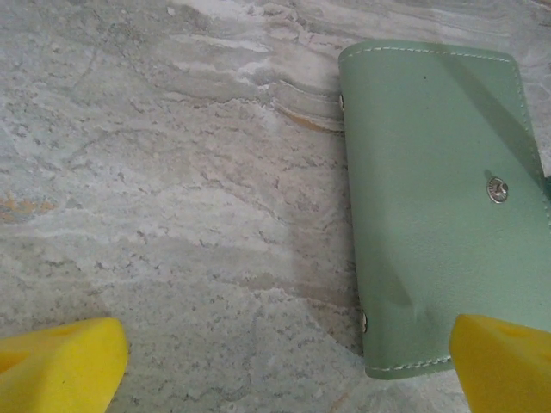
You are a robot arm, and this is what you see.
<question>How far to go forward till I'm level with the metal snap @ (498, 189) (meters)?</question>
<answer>0.035 m ahead.</answer>
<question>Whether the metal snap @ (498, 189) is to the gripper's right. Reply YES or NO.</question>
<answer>YES</answer>
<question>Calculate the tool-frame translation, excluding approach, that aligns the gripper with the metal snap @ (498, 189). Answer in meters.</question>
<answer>Move the gripper 0.071 m to the right and 0.029 m up.</answer>
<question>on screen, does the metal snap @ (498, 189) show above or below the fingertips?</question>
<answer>In the frame, the metal snap @ (498, 189) is above the fingertips.</answer>
